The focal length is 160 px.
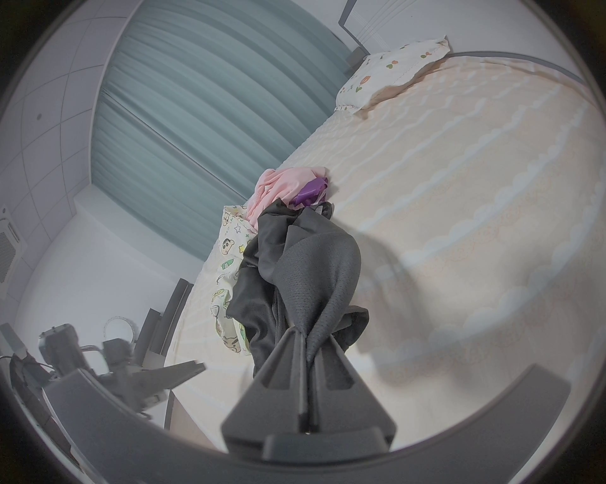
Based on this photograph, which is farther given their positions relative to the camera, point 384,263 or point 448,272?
point 384,263

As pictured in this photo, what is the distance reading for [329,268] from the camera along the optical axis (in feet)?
0.34

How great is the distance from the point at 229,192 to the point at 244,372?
1825 mm

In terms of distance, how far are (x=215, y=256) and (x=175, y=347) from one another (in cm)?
63.8

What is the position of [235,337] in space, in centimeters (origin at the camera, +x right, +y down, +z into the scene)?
(-11.4, 16.1, 24.4)

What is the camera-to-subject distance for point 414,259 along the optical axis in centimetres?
13.6

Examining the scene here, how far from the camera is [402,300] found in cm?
12.5

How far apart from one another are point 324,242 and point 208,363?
44.8 centimetres

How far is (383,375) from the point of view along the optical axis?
0.328 ft

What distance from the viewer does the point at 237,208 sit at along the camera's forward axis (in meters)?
0.47

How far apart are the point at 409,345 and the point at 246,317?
8.16 inches

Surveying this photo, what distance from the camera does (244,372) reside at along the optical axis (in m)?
0.22

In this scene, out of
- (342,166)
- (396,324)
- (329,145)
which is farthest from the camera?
(329,145)

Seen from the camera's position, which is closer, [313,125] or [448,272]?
[448,272]

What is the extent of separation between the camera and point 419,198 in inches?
6.38

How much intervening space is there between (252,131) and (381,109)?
4.164 ft

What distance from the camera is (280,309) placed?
206 millimetres

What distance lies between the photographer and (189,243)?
2.33 m

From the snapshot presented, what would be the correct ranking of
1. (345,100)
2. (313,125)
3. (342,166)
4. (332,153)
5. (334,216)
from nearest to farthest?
(334,216) → (342,166) → (332,153) → (345,100) → (313,125)

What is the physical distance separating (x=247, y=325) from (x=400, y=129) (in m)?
0.45

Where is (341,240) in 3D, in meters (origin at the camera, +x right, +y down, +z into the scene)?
(0.030, -0.002, 0.123)

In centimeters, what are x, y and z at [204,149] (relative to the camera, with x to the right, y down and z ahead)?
(-97.9, -92.7, 134.4)

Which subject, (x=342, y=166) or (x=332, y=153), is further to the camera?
(x=332, y=153)
